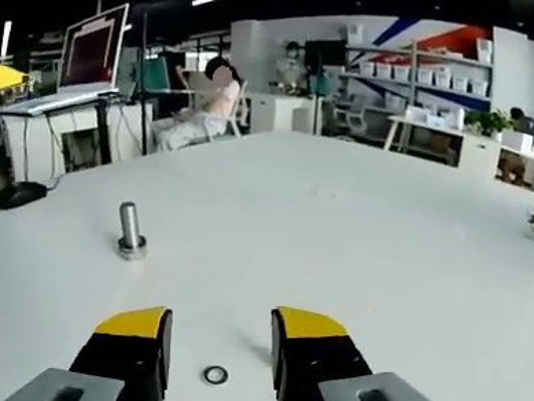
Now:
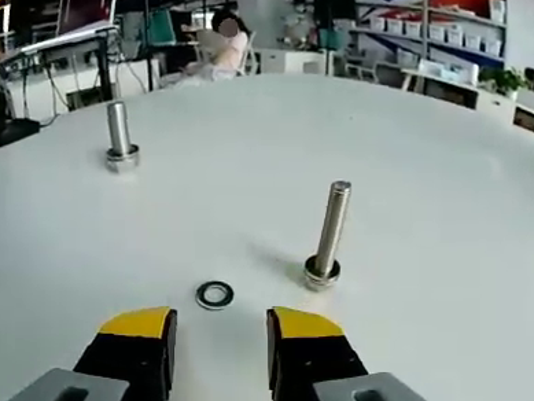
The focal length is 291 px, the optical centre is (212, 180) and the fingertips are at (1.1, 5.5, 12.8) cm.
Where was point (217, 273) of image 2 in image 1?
[217, 357]
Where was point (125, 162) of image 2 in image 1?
[135, 254]
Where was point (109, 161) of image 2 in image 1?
[120, 250]
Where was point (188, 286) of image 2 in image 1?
[195, 368]
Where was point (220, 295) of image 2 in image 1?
[219, 376]
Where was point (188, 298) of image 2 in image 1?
[196, 377]
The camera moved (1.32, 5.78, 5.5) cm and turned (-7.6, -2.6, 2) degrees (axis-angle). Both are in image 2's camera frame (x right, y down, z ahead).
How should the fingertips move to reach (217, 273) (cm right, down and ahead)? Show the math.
Match in image 1: (217, 357)
Lens distortion: too large to triangulate
Estimated depth ~ 15.0 cm
Right of the camera = (x - centre x) * depth / focal length = (217 - 212) * 15.0 / 291 = 0.3 cm
Down from the camera = (y - centre y) * depth / focal length = (273 - 180) * 15.0 / 291 = 4.8 cm
Offset = (right, down, depth) - fingertips = (0.3, 4.8, 15.0) - (1.1, 5.5, 12.8) = (-0.8, -0.7, 2.2) cm
Between the fingers? no
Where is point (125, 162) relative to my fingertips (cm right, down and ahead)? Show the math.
Match in image 1: (135, 254)
Lens distortion: small
Without the rotation = (135, 254) rotated by (7.6, 2.6, -2) degrees = (153, 216)
Parallax in y = 216 - 162 = 54 px
Pixels from centre = 216 - 180 = 36 px
Depth = (focal length * move down - pixels from centre * move ahead) / parallax = (291 * 5.78 - 36 * 5.5) / 54 = (1681.98 - 198) / 54 = 1483.98 / 54 = 27.5 cm
Right of the camera ~ -8.4 cm
Down from the camera ~ -1.8 cm
Offset = (right, down, depth) - fingertips = (-8.4, -1.8, 27.5) - (1.1, 5.5, 12.8) = (-9.5, -7.3, 14.7) cm
Between the fingers? no
